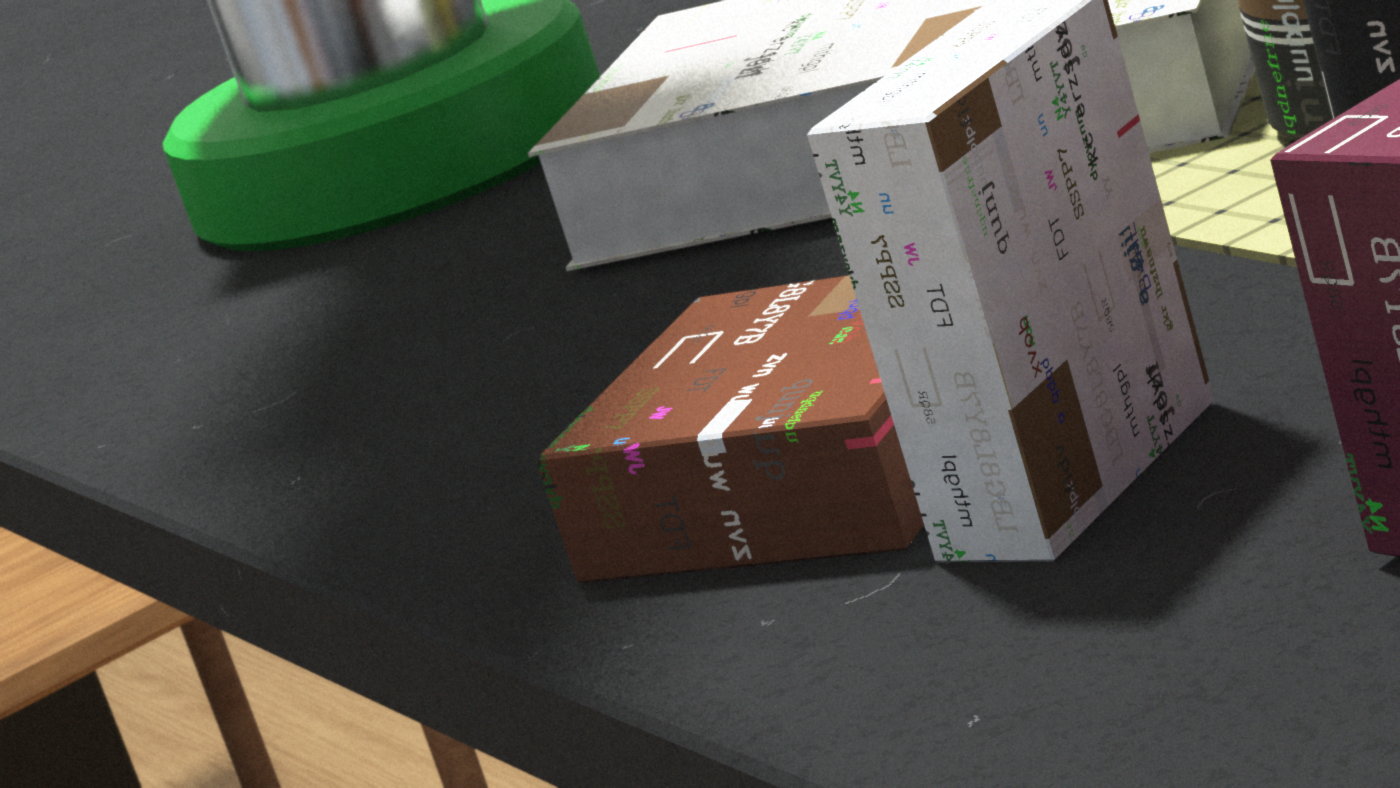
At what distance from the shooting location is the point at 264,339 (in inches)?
34.89

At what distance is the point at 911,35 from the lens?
2.746ft

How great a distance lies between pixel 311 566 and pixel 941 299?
0.614 ft

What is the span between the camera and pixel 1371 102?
0.538 m

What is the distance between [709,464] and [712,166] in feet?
0.710

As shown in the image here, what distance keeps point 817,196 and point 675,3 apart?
0.313 meters

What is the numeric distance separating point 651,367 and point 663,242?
17.4 centimetres

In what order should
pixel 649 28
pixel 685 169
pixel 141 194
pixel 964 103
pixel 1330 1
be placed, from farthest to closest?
pixel 141 194 > pixel 649 28 > pixel 685 169 > pixel 1330 1 > pixel 964 103

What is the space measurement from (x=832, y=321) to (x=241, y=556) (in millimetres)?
153

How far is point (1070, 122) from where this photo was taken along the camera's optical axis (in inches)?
23.69

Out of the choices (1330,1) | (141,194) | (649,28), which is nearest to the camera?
(1330,1)

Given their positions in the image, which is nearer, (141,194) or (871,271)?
(871,271)

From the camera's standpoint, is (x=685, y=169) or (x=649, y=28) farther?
(x=649, y=28)

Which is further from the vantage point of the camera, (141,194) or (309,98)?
(141,194)

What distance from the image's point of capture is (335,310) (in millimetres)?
892

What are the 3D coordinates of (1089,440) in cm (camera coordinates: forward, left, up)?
(60.3, -7.1, -0.9)

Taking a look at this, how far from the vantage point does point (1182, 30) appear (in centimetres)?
78.4

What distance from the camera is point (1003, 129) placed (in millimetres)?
584

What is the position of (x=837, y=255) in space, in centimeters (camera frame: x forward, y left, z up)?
(80.3, -3.4, 3.4)

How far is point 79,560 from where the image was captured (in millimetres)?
838

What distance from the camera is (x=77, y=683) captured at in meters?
2.467

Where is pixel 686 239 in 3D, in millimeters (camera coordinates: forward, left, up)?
(841, 3, 39)

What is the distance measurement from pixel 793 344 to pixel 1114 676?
5.47 inches
